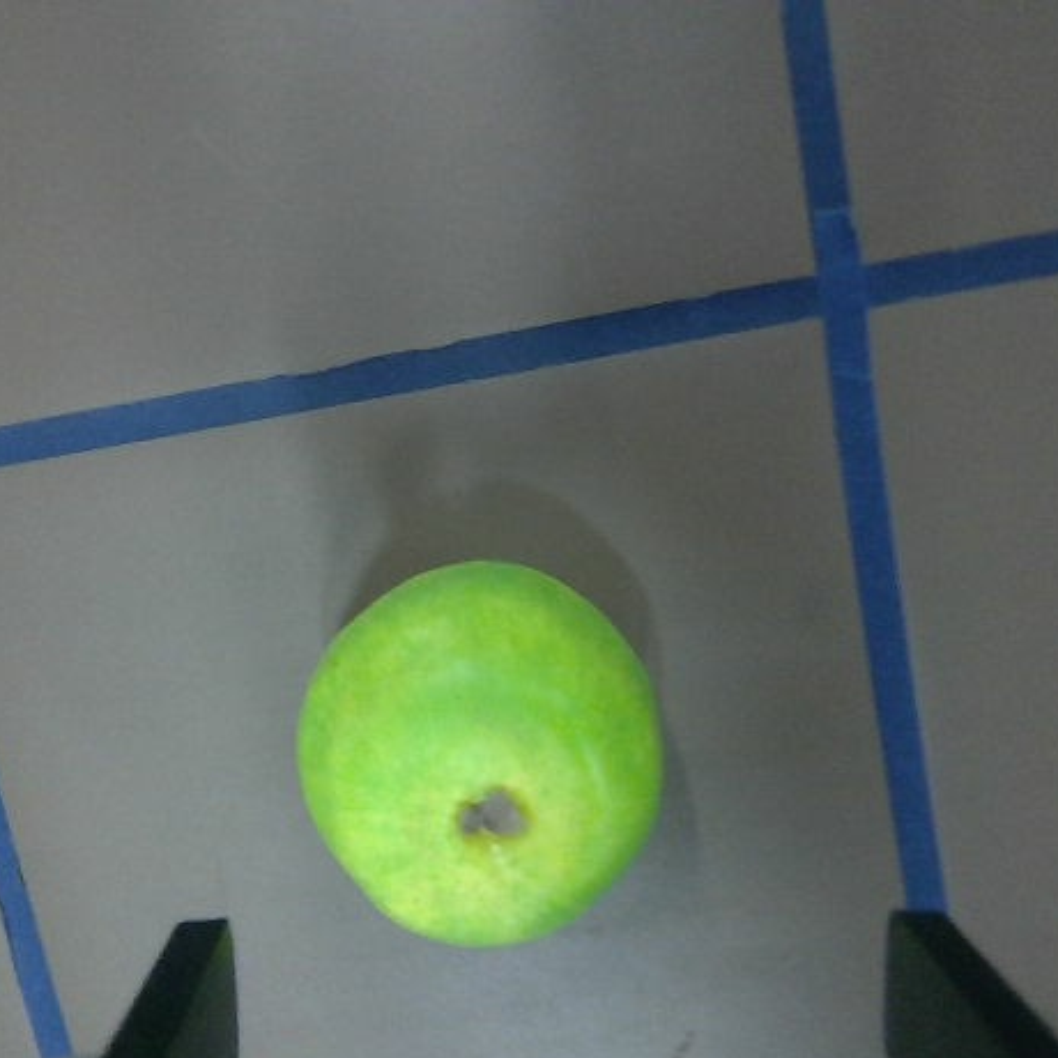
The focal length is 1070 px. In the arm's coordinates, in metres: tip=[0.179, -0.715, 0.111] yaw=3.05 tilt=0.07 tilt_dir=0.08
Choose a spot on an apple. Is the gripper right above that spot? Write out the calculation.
Apple: at (481, 753)
Where the gripper would land: (554, 821)
Gap right in the image ≈ -0.014 m
Gap up in the image ≈ 0.014 m
Image right, in the arm's axes = (cos(yaw), sin(yaw)) = (cos(3.05), sin(3.05)) = (-0.996, 0.091)
Image up, in the arm's axes = (-sin(yaw), cos(yaw)) = (-0.091, -0.996)
Move = gap right × image right + gap up × image up = -0.014 × (-0.996, 0.091) + 0.014 × (-0.091, -0.996) = (0.013, -0.015) m
Target = tip + move = (0.179, -0.715) + (0.013, -0.015) = (0.192, -0.730) m
Distance to move = √(0.013² + (-0.015)²) = 0.01985 m
Lined up (within 0.02 m)? 0.01985 < 0.02, so yes
